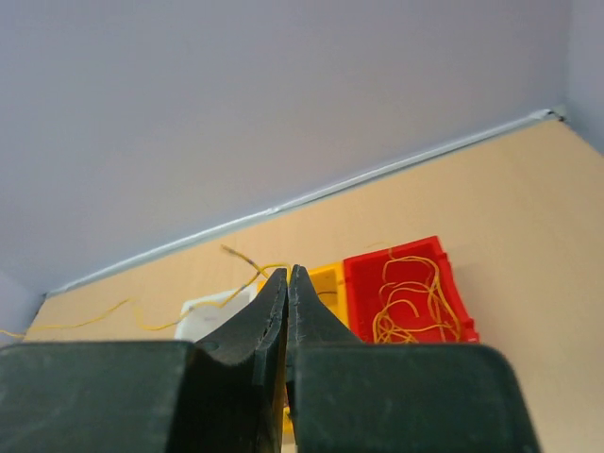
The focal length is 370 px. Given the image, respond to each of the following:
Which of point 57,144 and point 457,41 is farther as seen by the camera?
point 57,144

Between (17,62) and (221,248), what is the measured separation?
1.388ft

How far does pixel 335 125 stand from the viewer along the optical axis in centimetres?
63.9

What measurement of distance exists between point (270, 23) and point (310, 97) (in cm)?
12.5

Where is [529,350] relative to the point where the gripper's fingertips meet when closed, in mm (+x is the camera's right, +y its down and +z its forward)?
(243, 109, 240)

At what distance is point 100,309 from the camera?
29.21 inches

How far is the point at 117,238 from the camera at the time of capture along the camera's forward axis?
788 millimetres

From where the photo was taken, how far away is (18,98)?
1.878 feet

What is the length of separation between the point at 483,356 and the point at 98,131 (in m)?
0.71

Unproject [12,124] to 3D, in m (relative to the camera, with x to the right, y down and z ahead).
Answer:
(-0.474, -0.171, 0.601)

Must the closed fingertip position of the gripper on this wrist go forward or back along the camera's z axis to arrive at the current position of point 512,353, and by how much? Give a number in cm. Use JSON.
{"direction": "forward", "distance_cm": 24.4}

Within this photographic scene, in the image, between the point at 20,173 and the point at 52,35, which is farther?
the point at 20,173

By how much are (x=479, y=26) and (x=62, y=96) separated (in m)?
0.64

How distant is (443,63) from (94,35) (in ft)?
1.69

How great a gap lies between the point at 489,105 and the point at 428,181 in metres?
0.17

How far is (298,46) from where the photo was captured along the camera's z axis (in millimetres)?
546

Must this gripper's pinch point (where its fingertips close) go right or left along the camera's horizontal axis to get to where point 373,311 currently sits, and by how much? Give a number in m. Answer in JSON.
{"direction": "right", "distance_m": 0.094}

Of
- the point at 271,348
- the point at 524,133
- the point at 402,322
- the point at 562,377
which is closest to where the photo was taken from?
the point at 271,348

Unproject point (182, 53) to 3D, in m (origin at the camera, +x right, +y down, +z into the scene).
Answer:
(-0.178, -0.258, 0.543)

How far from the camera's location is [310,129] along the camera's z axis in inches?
25.26

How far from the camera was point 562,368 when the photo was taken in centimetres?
36.6

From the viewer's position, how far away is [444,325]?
1.406 feet

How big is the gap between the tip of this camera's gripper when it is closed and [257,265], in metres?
0.50

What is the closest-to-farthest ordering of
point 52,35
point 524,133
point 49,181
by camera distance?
point 52,35
point 524,133
point 49,181

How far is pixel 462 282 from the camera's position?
0.47 metres

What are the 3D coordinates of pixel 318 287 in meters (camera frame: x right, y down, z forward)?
(0.019, 0.077, 0.494)

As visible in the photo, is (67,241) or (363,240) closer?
(363,240)
